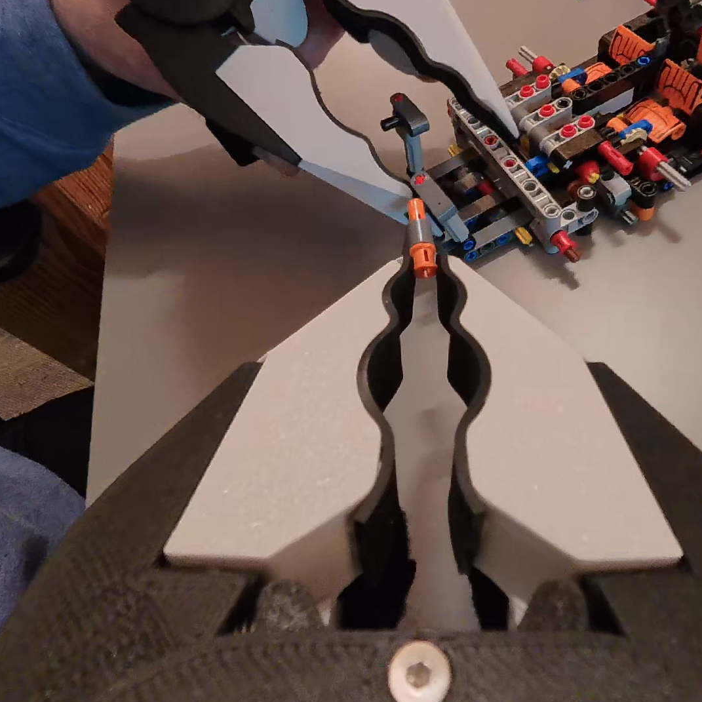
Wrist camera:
distance point (x=484, y=90) to the dark grey connector at (x=419, y=238) (mm) = 93
distant one of point (x=302, y=546), the dark grey connector at (x=419, y=238) = dark grey connector at (x=419, y=238)
point (x=553, y=195) range from camera (mm) = 215
distance from camera to point (x=700, y=115) (mm) = 189
point-to-point distance point (x=109, y=23)–point (x=302, y=546) (mm) = 242
dist point (x=553, y=195) to point (x=700, y=115) (mm) = 65
point (x=176, y=336) vs point (x=495, y=141) farther = point (x=176, y=336)
